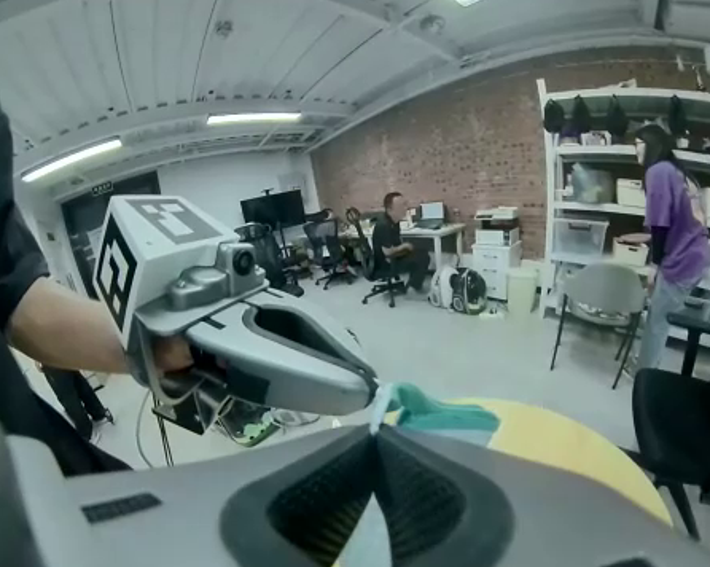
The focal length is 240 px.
| farther target (the spot at 486,312, the spot at 288,397) | The spot at 486,312 |
| which farther the spot at 323,195 or the spot at 214,117 | The spot at 323,195 |
| the spot at 288,263 depth value | 14.5 ft |
| the spot at 476,306 vs the spot at 315,129 farther | The spot at 315,129 |
| the spot at 214,117 distance from the spot at 288,397 | 11.2 ft |
